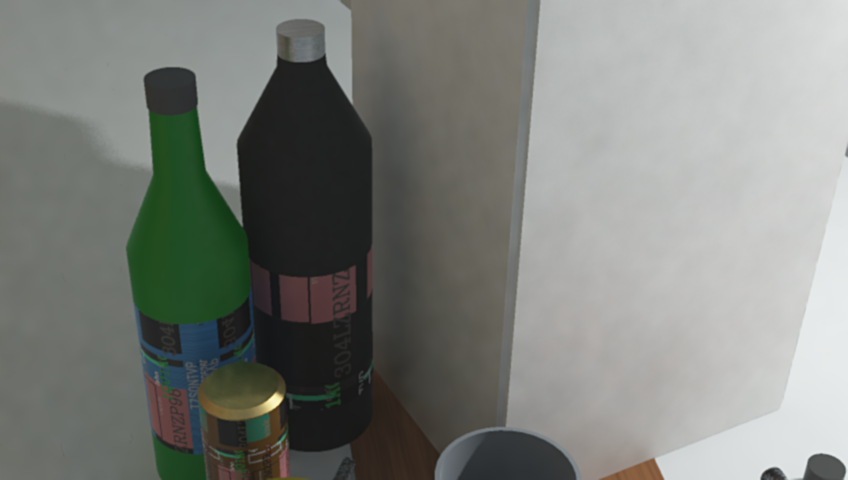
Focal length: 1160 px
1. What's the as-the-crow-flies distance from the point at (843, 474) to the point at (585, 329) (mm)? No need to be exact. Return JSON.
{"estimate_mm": 227}
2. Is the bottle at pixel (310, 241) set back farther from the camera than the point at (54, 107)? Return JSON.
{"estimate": false}
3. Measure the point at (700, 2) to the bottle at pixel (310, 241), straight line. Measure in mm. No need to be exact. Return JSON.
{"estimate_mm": 282}
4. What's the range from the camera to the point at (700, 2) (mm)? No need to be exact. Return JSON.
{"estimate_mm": 645}
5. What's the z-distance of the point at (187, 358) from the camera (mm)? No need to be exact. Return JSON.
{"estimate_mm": 740}
